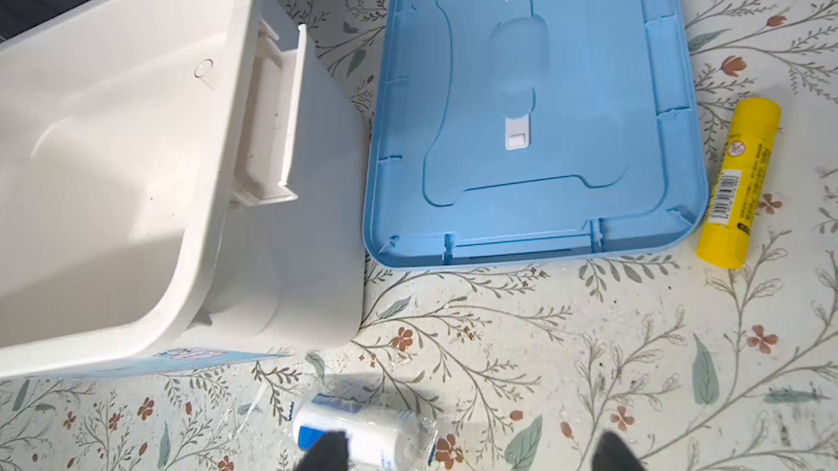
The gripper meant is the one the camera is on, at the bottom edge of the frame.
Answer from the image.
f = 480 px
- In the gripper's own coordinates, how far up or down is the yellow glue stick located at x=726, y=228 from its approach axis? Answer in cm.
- 5.2 centimeters down
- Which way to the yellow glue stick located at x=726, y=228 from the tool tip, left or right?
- right
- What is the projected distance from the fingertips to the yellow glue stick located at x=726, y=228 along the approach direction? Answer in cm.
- 16.5 centimeters
